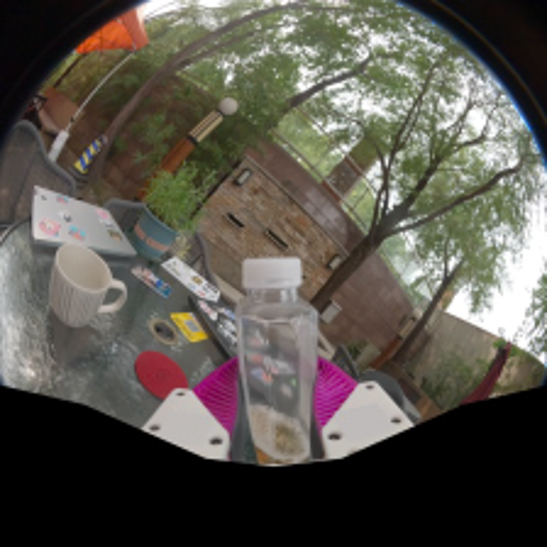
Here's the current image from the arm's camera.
* **depth order the spot at <128, 360> vs the spot at <177, 147> - farther:** The spot at <177, 147>
* **camera-to-spot at <199, 369> distance:** 333 mm
* **estimated depth of the spot at <140, 423>:** 153 mm
* **d(the spot at <140, 423>, the spot at <250, 233>):** 3204 mm
* **3D distance between the spot at <199, 369> and the spot at <128, 360>:** 139 mm
* **lens-to-spot at <250, 233> distance:** 3253 mm
